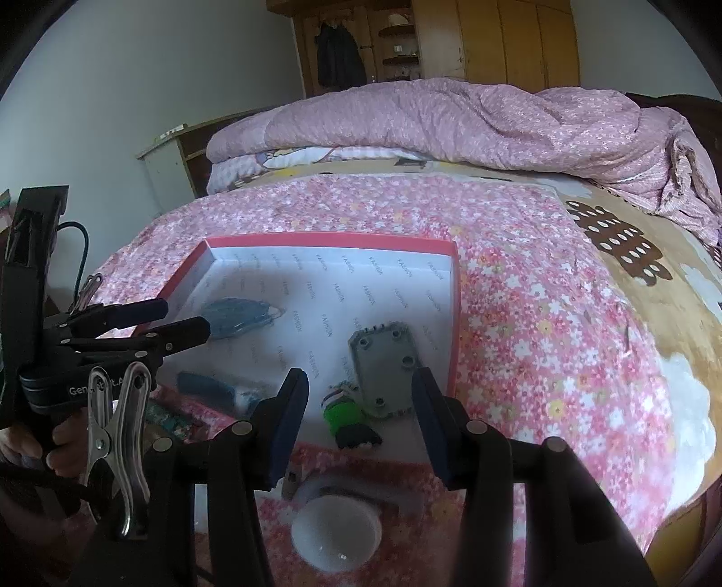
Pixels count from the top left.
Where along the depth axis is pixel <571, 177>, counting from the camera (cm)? 50.3 cm
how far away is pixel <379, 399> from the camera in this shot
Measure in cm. 17.1 cm
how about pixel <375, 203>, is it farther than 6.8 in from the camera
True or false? true
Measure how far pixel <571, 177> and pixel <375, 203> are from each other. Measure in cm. 56.1 cm
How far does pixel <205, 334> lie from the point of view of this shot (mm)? 169 mm
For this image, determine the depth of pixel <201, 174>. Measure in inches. 48.7 in
